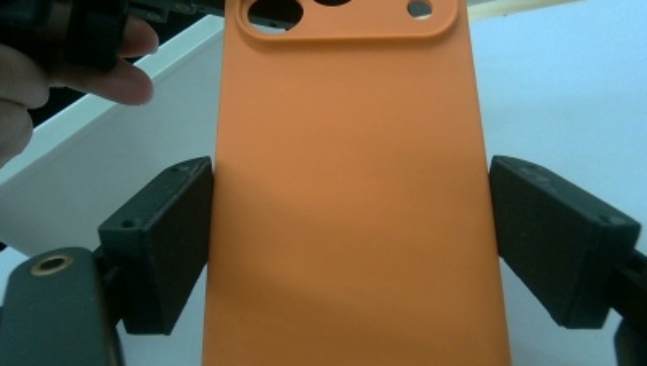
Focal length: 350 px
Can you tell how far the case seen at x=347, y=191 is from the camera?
It's 9.3 cm away.
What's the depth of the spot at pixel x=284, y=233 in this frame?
9.2 cm, roughly.
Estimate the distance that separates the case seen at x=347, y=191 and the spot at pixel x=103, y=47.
About 11.7 cm apart.
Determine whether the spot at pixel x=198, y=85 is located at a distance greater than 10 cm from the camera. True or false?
True.
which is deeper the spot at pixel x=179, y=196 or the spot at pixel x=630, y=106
The spot at pixel x=630, y=106 is more distant.
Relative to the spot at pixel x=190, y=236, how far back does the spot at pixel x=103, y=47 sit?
Roughly 5.7 cm.
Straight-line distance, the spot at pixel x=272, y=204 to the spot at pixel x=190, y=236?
I get 2.2 cm.
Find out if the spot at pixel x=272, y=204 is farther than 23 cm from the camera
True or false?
False.
